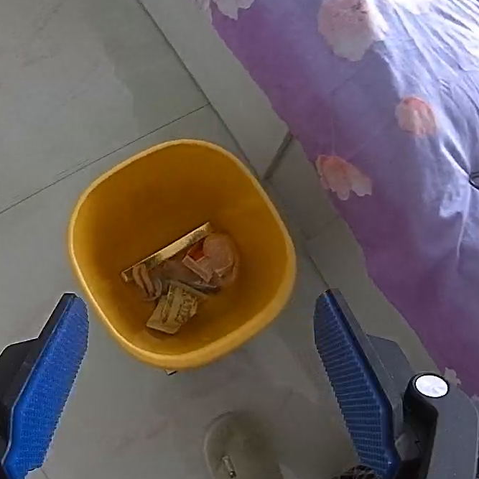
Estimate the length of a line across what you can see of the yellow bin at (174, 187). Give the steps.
Physical size ≈ 22.5 cm
Edge pixels: (123, 162), (239, 345)
Size in the image = √((239 − 123)² + (345 − 162)²) = 217 px
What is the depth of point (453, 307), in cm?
37.9
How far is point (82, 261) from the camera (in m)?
0.459
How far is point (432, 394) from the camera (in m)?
0.069
